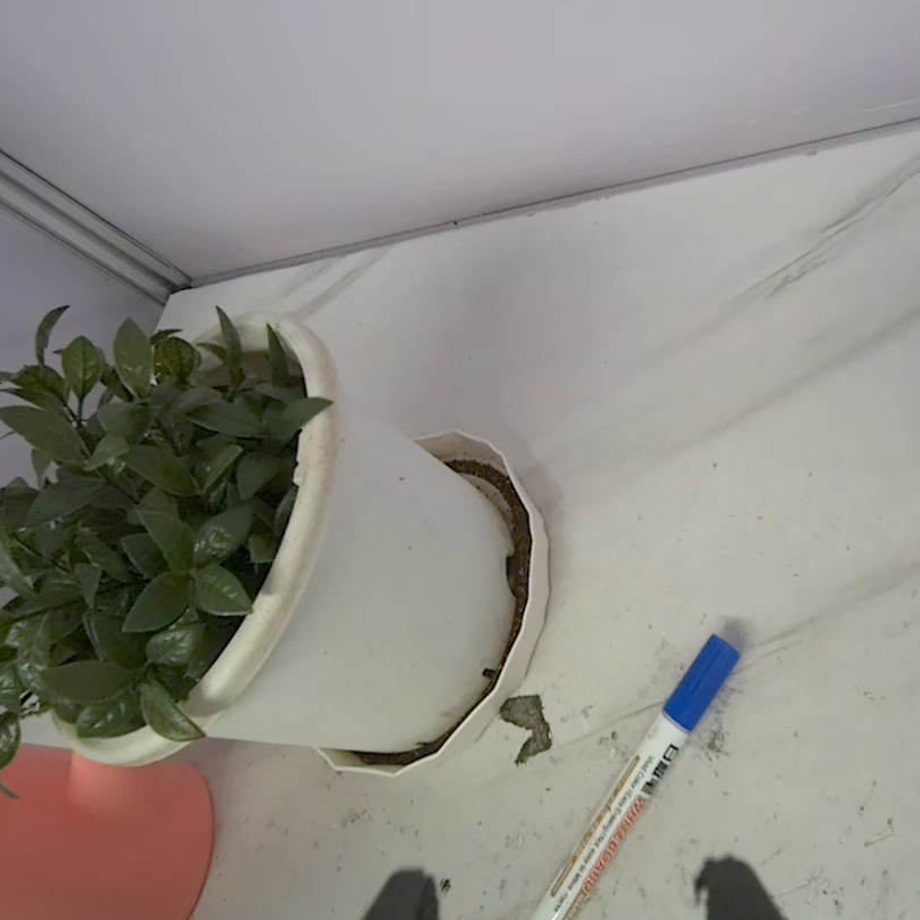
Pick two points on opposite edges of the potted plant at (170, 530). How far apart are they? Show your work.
Real span ≈ 13.6 cm
Endpoints: (161, 331), (181, 746)
Apparent span = √((181 − 161)² + (746 − 331)²) = 415 px
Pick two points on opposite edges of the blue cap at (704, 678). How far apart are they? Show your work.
Real span ≈ 3.5 cm
Endpoints: (675, 722), (729, 643)
Apparent span = √((729 − 675)² + (722 − 643)²) = 96 px
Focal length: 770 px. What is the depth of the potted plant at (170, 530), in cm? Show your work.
Distance = focal length × real span / apparent span = 770 × 13.6 / 415 = 25.2 cm
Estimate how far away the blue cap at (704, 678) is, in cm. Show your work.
Distance = focal length × real span / apparent span = 770 × 3.5 / 96 = 28.1 cm
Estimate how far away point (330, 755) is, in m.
0.370
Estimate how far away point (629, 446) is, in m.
0.366
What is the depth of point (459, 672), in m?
0.335
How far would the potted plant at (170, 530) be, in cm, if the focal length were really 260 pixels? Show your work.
Distance = focal length × real span / apparent span = 260 × 13.6 / 415 = 8.5 cm
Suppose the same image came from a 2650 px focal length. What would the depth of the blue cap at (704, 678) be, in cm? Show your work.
Distance = focal length × real span / apparent span = 2650 × 3.5 / 96 = 96.6 cm
